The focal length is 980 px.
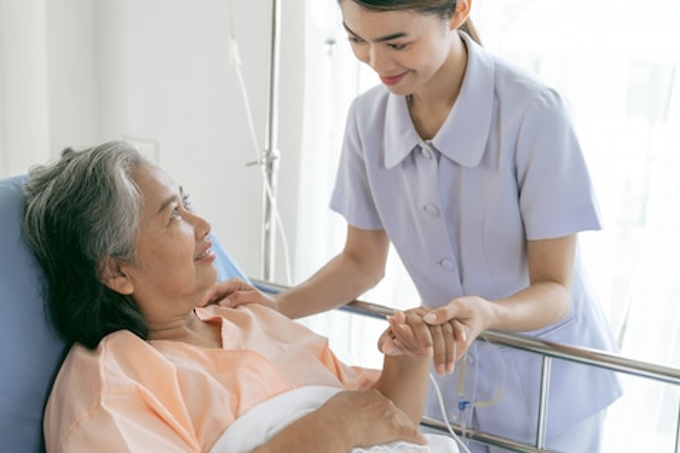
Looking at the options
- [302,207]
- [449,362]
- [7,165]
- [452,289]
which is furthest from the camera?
[7,165]

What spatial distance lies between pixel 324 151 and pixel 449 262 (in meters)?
1.24

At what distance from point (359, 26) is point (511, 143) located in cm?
35

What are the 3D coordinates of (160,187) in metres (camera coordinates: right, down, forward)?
(-0.32, -0.07, 1.71)

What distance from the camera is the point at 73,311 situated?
1.68 metres

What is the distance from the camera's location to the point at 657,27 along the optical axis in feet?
7.96

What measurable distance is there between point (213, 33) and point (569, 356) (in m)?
2.06

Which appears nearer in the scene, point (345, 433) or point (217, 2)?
point (345, 433)

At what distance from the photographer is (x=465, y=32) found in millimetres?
1941

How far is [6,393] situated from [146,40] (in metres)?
2.21

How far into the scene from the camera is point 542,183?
5.79 feet

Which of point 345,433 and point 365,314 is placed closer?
point 345,433

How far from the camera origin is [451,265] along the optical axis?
1905mm

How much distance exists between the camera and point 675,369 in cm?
164

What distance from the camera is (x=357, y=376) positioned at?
1.90m

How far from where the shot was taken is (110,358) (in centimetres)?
159

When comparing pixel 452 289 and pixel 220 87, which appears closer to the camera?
pixel 452 289

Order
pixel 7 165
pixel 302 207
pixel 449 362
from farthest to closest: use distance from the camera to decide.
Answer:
1. pixel 7 165
2. pixel 302 207
3. pixel 449 362

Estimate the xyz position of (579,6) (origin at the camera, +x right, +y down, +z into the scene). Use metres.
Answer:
(0.61, -0.56, 2.51)

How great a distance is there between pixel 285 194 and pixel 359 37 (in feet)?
5.32

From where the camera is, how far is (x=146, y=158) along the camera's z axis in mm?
1753

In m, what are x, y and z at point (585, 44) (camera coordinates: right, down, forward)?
(0.62, -0.46, 2.51)

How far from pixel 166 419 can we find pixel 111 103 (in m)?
2.45
